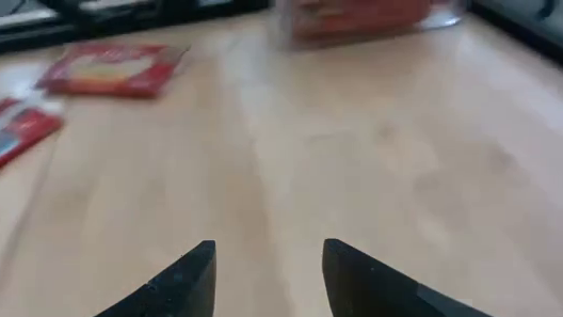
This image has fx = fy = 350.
**Tell me how far the end effector's fingertips are from the red packet at (101, 68). Answer in cm. Roughly is fine.**
38

